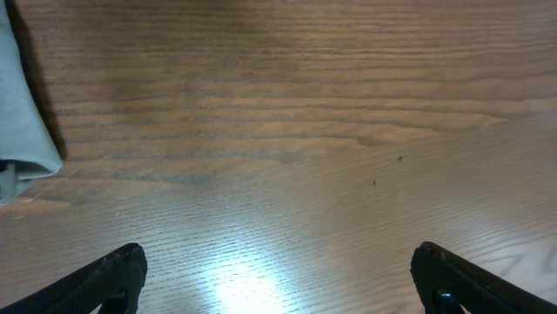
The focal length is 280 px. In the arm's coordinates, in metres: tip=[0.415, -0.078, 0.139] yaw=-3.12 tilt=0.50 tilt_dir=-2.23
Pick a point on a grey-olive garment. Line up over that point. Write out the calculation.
Grey-olive garment: at (30, 158)
Going straight down, the gripper lands at: (220, 185)
Error right in the picture ≈ -0.120 m
Error up in the picture ≈ 0.026 m
Picture right, in the arm's axes = (cos(yaw), sin(yaw)) = (cos(-3.12), sin(-3.12)) = (-1.000, -0.022)
Picture up, in the arm's axes = (-sin(yaw), cos(yaw)) = (0.022, -1.000)
Move = error right × picture right + error up × picture up = -0.120 × (-1.000, -0.022) + 0.026 × (0.022, -1.000) = (0.121, -0.023) m
Goal = tip + move = (0.415, -0.078) + (0.121, -0.023) = (0.536, -0.101) m
Length of the move = √(0.121² + (-0.023)²) = 0.123 m
Lined up to begin with (within 0.02 m)? 0.123 ≥ 0.02, so no
